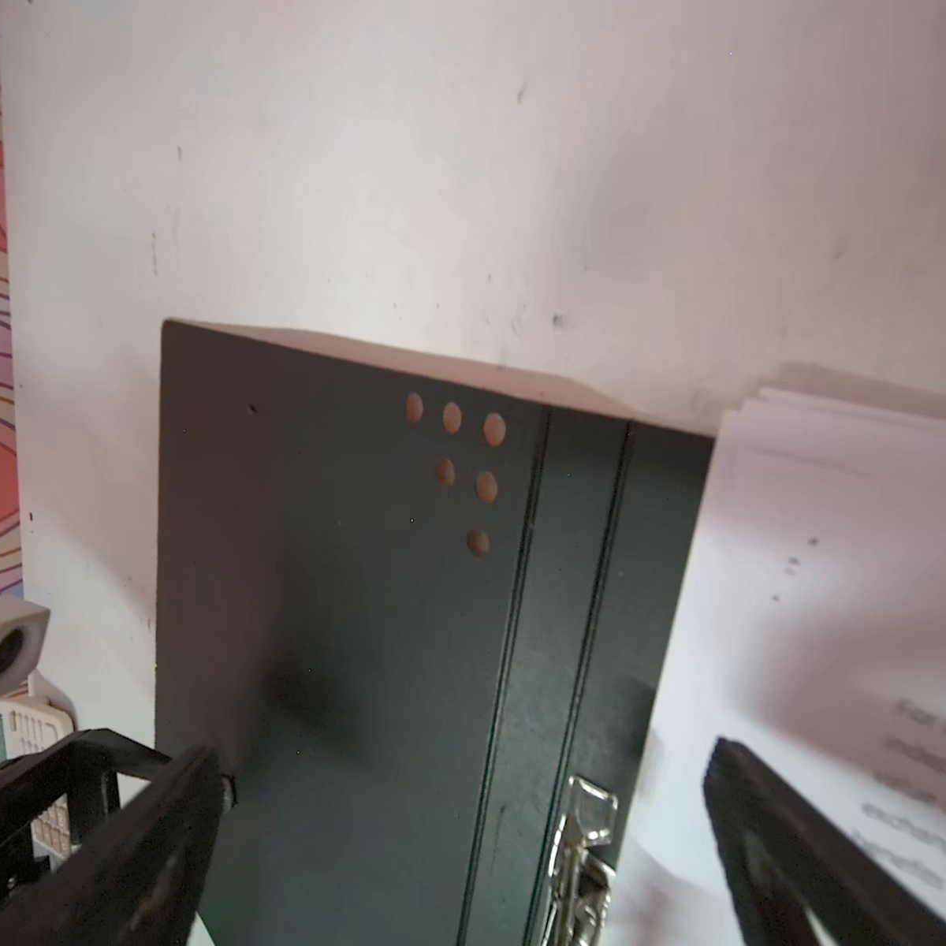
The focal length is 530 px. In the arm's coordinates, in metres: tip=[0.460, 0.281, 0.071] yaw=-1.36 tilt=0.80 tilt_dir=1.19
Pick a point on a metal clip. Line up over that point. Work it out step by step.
Metal clip: at (577, 884)
Where the gripper would land: (583, 676)
Gap right in the picture ≈ -0.002 m
Gap up in the picture ≈ -0.054 m
Picture right, in the arm's axes = (cos(yaw), sin(yaw)) = (cos(-1.36), sin(-1.36)) = (0.209, -0.978)
Picture up, in the arm's axes = (-sin(yaw), cos(yaw)) = (0.978, 0.209)
Move = gap right × picture right + gap up × picture up = -0.002 × (0.209, -0.978) + (-0.054) × (0.978, 0.209) = (-0.053, -0.009) m
Target = tip + move = (0.460, 0.281) + (-0.053, -0.009) = (0.407, 0.272) m
Distance to move = √((-0.053)² + (-0.009)²) = 0.054 m
Lined up before moving (within 0.02 m)? 0.054 ≥ 0.02, so no
